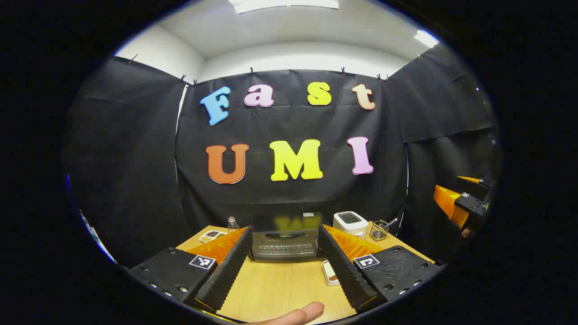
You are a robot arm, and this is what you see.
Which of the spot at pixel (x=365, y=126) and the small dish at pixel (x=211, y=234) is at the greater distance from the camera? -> spot at pixel (x=365, y=126)
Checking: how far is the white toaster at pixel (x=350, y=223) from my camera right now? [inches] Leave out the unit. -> 20.7
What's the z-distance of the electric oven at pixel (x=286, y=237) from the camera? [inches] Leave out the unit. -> 17.1
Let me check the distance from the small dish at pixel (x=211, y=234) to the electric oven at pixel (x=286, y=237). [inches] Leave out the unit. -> 19.4
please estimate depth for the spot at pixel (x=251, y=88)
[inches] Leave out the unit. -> 37.1
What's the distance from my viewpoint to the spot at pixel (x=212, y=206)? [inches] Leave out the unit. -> 33.9
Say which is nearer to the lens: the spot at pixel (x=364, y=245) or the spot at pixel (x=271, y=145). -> spot at pixel (x=364, y=245)
